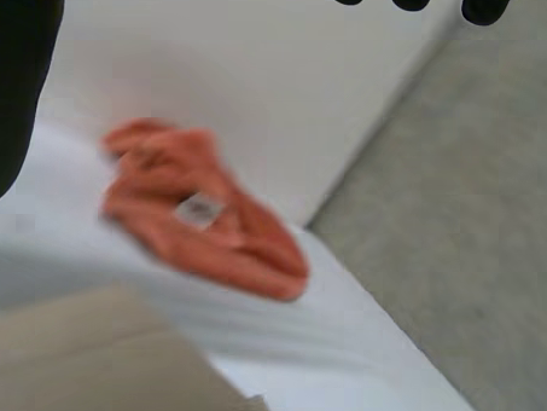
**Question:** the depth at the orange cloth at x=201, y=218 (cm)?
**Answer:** approx. 52.9 centimetres

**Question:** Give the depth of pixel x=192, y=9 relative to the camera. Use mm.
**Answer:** approx. 629 millimetres

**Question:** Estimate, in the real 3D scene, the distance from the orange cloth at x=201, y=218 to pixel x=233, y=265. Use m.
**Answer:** approx. 0.063 metres

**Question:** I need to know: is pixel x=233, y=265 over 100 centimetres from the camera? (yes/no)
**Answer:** no

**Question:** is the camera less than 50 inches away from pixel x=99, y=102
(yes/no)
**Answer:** yes

